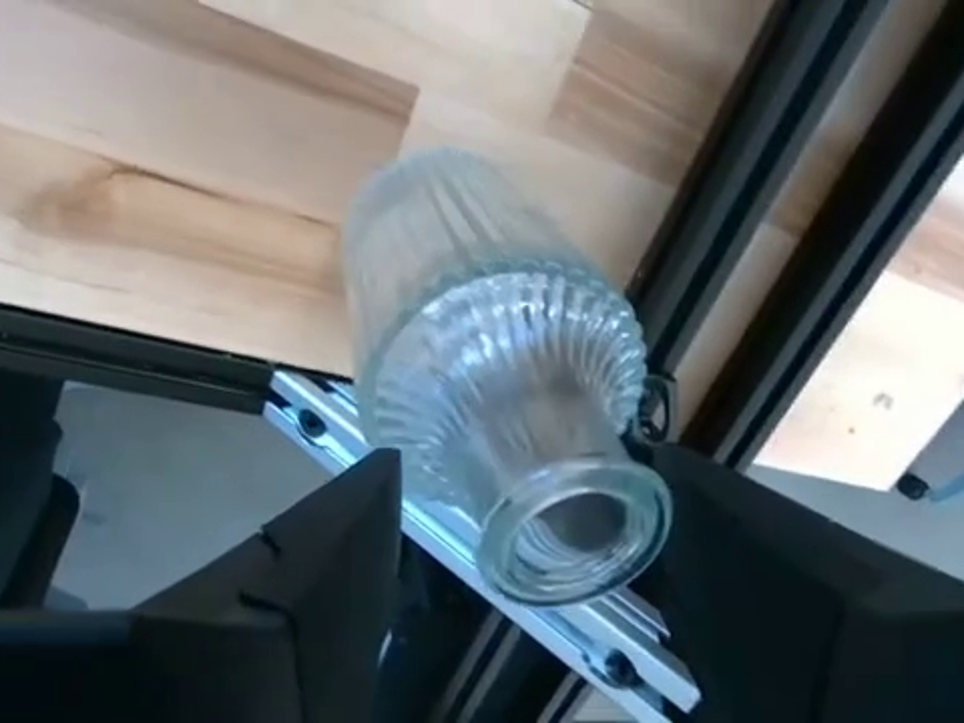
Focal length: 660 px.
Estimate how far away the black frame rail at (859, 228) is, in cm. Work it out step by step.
Actual span ≈ 2.8 cm
Edge pixels: (822, 205), (896, 251)
Apparent span = √((896 - 822)² + (251 - 205)²) = 87 px
Depth = focal length × actual span / apparent span = 660 × 2.8 / 87 = 21.2 cm
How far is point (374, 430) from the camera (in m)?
0.129
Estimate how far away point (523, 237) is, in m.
0.136
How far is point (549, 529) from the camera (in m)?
0.106
